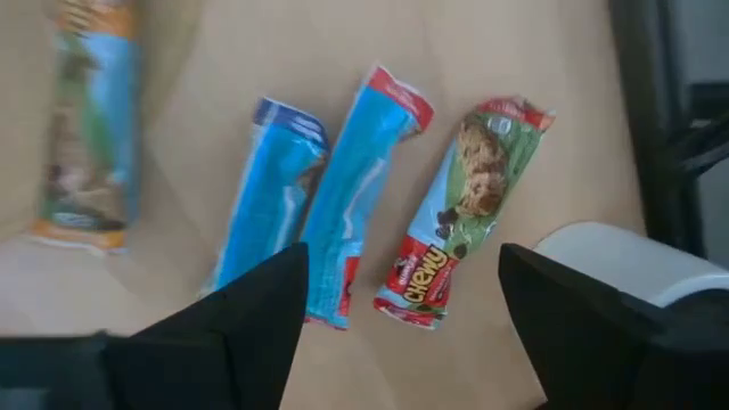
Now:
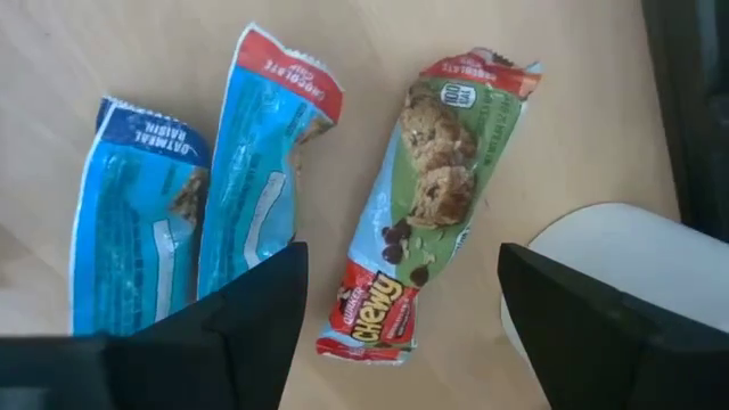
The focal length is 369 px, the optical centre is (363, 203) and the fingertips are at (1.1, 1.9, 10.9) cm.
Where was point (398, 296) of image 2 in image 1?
[443, 265]
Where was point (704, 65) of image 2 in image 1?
[661, 121]
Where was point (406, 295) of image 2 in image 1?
[449, 264]
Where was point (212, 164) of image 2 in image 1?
[333, 150]
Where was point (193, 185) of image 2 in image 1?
[319, 162]
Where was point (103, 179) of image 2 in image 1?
[269, 149]
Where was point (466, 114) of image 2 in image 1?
[503, 138]
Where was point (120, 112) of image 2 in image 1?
[282, 107]
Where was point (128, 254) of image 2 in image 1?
[272, 203]
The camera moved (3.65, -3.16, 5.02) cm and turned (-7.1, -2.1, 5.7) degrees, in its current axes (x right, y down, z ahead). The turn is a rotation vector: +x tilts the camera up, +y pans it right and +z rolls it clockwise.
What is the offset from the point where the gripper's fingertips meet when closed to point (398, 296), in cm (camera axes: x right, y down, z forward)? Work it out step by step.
In image 1: (443, 265)
Lens distortion: small
Corrected for the turn = (443, 265) rotated by (7.1, 2.1, -5.7) degrees = (460, 210)
Parallax in y = 210 - 296 = -86 px
Pixels from centre = 210 - 203 = 7 px
Depth = (focal length * move down - pixels from centre * move ahead) / parallax = (369 * (-3.16) - 7 * 5.02) / (-86) = (-1166.04 - 35.14) / (-86) = -1201.18 / (-86) = 14.0 cm
Right of the camera = (x - centre x) * depth / focal length = (398 - 363) * 14.0 / 369 = 1.3 cm
Down from the camera = (y - centre y) * depth / focal length = (296 - 203) * 14.0 / 369 = 3.5 cm
Offset = (right, down, depth) - fingertips = (1.3, 3.5, 14.0) - (1.1, 1.9, 10.9) = (0.2, 1.6, 3.1) cm
Between the fingers? no
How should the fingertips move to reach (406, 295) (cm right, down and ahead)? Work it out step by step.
In image 1: (449, 264)
Lens distortion: small
Corrected for the turn = (449, 264) rotated by (7.1, 2.1, -5.7) degrees = (466, 209)
Parallax in y = 209 - 295 = -86 px
Pixels from centre = 209 - 203 = 6 px
Depth = (focal length * move down - pixels from centre * move ahead) / parallax = (369 * (-3.16) - 6 * 5.02) / (-86) = (-1166.04 - 30.12) / (-86) = -1196.16 / (-86) = 13.9 cm
Right of the camera = (x - centre x) * depth / focal length = (406 - 363) * 13.9 / 369 = 1.6 cm
Down from the camera = (y - centre y) * depth / focal length = (295 - 203) * 13.9 / 369 = 3.5 cm
Offset = (right, down, depth) - fingertips = (1.6, 3.5, 13.9) - (1.1, 1.9, 10.9) = (0.5, 1.6, 3.0) cm
Between the fingers? no
